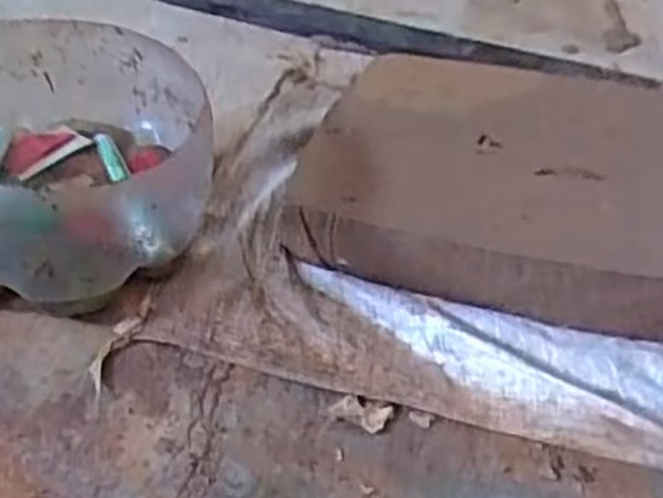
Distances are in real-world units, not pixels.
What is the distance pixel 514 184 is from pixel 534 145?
0.053m

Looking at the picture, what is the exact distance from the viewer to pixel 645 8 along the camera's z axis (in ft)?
3.671

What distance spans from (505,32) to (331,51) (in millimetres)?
217

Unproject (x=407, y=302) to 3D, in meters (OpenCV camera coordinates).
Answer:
(0.056, 0.040, 0.662)

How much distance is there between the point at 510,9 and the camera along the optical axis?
1118 mm

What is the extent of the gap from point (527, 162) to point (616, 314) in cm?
13.8

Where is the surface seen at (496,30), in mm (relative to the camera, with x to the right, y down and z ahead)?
(189, -251, 1058)

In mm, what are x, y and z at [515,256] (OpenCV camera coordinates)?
(130, 6, 640)

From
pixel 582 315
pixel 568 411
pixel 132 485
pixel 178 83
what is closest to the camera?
pixel 132 485

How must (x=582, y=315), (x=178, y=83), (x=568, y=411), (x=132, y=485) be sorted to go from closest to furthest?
(x=132, y=485), (x=568, y=411), (x=582, y=315), (x=178, y=83)

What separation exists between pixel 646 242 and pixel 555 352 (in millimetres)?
103

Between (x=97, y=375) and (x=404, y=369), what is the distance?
0.711 feet

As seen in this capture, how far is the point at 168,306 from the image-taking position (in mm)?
646

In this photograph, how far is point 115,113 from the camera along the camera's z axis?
0.768 meters

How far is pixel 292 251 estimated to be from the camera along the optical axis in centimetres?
70.8

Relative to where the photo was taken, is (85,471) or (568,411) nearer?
(85,471)

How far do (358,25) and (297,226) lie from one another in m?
0.369

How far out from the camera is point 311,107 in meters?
0.885

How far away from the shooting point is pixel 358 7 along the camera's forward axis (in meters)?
1.148

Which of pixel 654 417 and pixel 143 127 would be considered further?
pixel 143 127

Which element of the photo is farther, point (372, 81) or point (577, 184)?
point (372, 81)

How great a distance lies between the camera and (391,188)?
26.82 inches

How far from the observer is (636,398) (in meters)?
0.622
